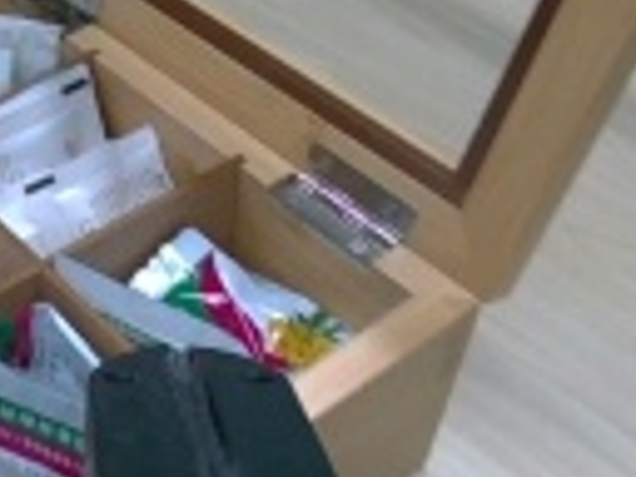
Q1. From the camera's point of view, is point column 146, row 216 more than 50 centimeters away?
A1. no

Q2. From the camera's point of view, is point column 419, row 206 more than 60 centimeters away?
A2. no

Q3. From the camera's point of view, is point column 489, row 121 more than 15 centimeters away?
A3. yes

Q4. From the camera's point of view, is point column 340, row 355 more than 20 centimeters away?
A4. yes

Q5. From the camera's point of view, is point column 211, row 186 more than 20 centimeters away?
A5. yes

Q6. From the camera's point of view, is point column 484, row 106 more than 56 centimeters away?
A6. no

